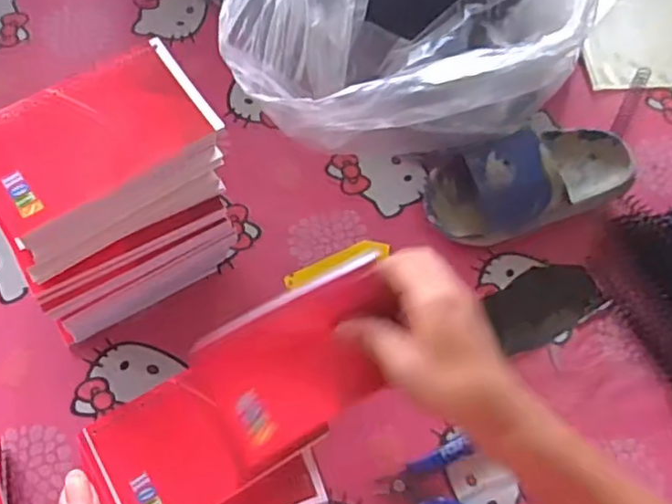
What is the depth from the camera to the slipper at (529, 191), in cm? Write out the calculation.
Edges: (428, 217), (626, 143)
Actual size parallel to the image plane ≈ 17.6 cm
Size in the image = √((626 − 428)² + (217 − 143)²) = 211 px
Focal length ≈ 640 px
Distance from the camera = focal length × actual size ÷ size in the image = 640 × 17.6 ÷ 211 = 53.4 cm
